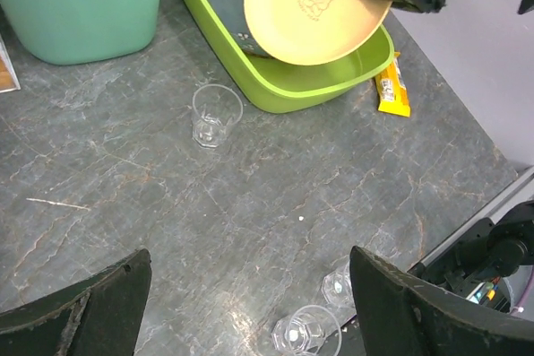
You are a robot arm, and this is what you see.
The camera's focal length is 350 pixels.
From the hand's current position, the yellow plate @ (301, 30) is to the right.
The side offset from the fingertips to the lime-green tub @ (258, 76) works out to 1 cm to the right.
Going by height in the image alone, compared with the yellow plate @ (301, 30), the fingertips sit lower.
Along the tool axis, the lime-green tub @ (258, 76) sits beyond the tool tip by 35 cm.
